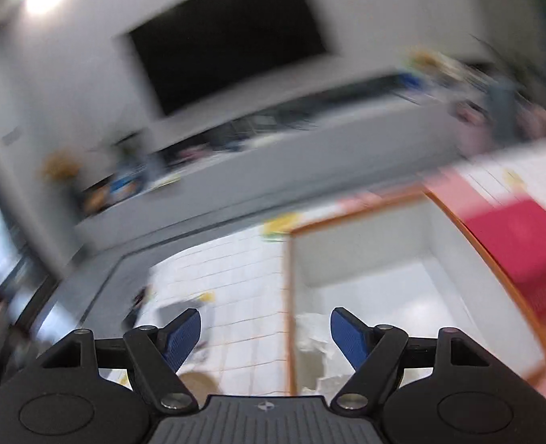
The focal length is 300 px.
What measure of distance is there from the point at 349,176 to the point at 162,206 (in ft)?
4.021

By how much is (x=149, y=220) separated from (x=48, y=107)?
134.6cm

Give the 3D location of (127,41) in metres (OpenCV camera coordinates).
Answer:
(-0.922, -1.184, 1.536)

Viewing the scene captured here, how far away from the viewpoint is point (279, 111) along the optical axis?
1.865 m

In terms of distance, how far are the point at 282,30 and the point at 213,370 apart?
5.768 feet

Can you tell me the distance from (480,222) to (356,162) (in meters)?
1.542

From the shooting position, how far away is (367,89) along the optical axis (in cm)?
176.9

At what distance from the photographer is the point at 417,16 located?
1457mm

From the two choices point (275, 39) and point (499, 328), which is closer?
point (499, 328)

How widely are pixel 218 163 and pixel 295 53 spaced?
82.5cm

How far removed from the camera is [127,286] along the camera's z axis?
156.8cm

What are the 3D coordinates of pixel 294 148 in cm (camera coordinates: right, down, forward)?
(12.4, -42.7, 173.1)

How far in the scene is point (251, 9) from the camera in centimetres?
145.2

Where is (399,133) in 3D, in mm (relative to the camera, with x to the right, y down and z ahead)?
(749, -529, 1633)

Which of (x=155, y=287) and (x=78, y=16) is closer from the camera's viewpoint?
(x=155, y=287)

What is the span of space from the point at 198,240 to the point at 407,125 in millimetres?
1400

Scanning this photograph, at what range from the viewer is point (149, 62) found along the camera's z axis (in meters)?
1.619

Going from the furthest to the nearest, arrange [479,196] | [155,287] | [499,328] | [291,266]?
1. [155,287]
2. [479,196]
3. [291,266]
4. [499,328]

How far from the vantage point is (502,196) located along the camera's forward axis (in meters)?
0.453

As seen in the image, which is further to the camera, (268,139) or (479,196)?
(268,139)

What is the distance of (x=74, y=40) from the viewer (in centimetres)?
157.1

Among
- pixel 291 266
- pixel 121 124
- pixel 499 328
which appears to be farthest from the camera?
pixel 121 124

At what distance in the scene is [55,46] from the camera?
157.6 centimetres
